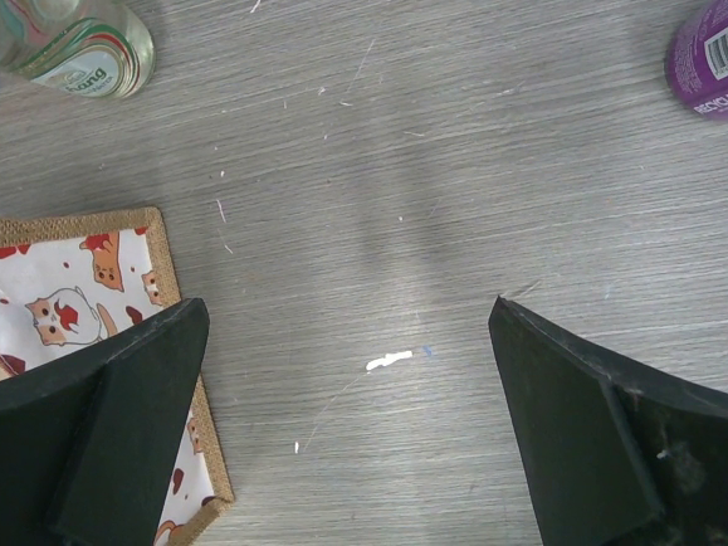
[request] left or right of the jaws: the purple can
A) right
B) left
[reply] A
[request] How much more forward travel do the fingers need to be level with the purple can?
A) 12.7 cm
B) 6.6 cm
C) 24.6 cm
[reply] A
